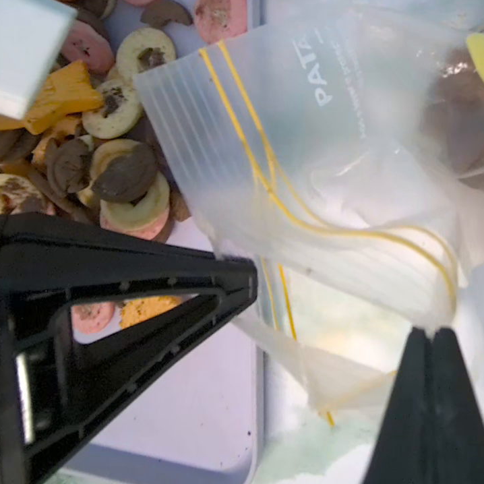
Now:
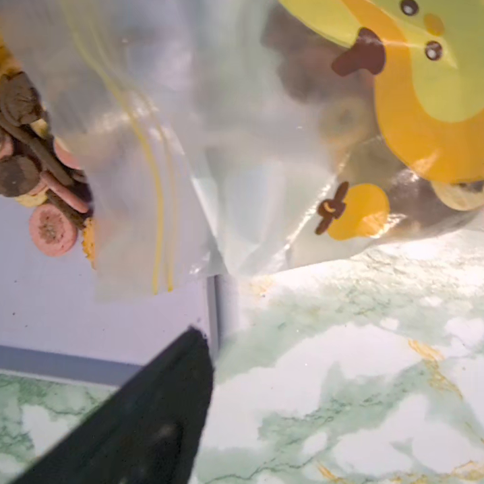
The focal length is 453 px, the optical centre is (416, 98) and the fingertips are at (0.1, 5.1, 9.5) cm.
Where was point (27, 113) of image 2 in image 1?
[75, 182]
